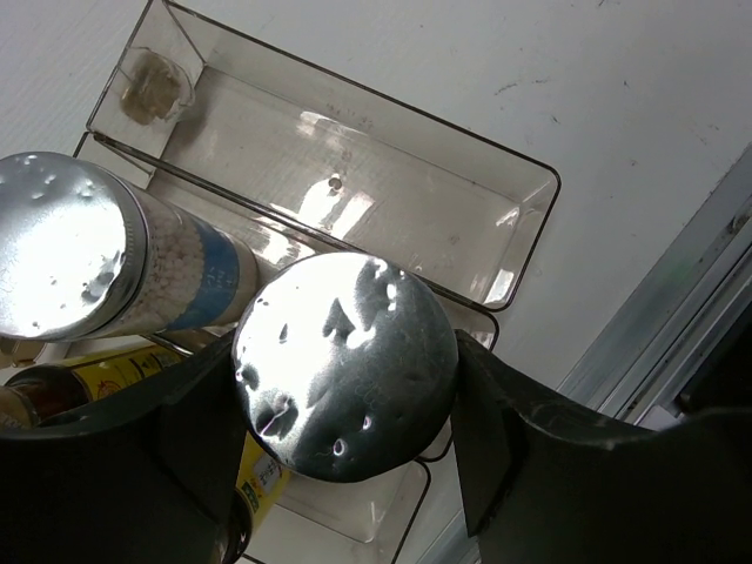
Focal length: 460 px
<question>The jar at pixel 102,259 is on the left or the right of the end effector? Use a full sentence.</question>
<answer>The lateral correction needed for the jar at pixel 102,259 is to the left.</answer>
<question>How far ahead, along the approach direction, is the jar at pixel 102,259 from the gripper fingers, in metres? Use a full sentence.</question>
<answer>Looking down the gripper's axis, the fingertips are behind the jar at pixel 102,259 by 0.010 metres.</answer>
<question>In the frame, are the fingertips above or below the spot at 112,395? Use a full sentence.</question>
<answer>In the frame, the fingertips are above the spot at 112,395.</answer>
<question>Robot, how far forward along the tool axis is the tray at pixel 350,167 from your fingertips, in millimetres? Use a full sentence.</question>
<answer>Moving straight along its axis, the tool tip reaches the level of the tray at pixel 350,167 after 160 millimetres.</answer>
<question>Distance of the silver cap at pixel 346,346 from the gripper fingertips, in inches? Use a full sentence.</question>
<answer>The distance separating the silver cap at pixel 346,346 from the fingertips is 1.6 inches.</answer>
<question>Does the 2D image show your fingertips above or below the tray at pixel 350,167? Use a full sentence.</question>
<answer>In the 2D image, the fingertips are below the tray at pixel 350,167.</answer>
